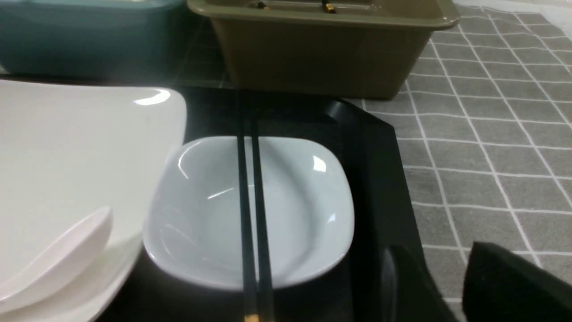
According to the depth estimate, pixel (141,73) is 16.0 inches from the camera.
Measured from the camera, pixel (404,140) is 14.4 inches away.
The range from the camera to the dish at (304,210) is 10.8 inches.
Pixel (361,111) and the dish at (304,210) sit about 4.8 inches from each other.
